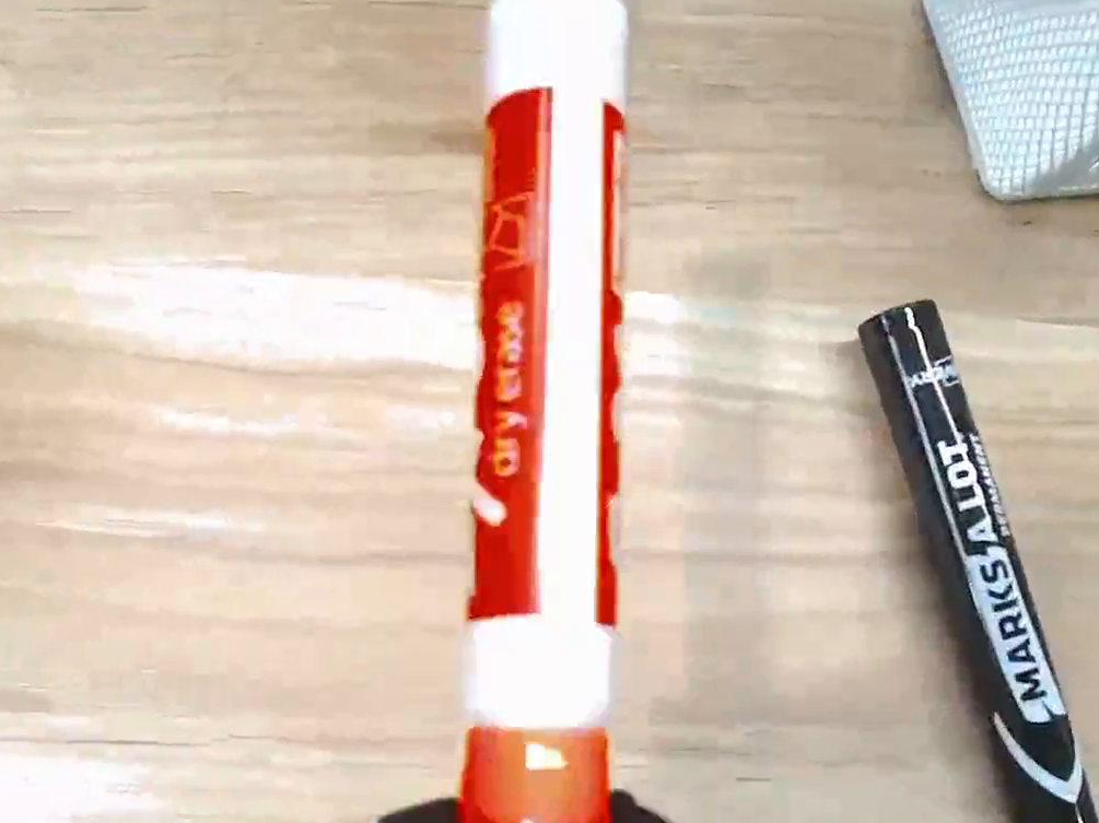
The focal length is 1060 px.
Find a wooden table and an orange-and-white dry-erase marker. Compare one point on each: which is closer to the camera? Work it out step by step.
Wooden table: pixel (113, 211), depth ~ 24.0 cm
Orange-and-white dry-erase marker: pixel (548, 377), depth ~ 11.5 cm
Comparison: 11.5 < 24.0
Closer: orange-and-white dry-erase marker
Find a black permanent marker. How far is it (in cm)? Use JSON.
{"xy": [988, 645], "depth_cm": 23.0}
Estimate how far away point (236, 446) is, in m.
0.234
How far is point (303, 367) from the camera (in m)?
0.239
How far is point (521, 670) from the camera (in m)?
0.108
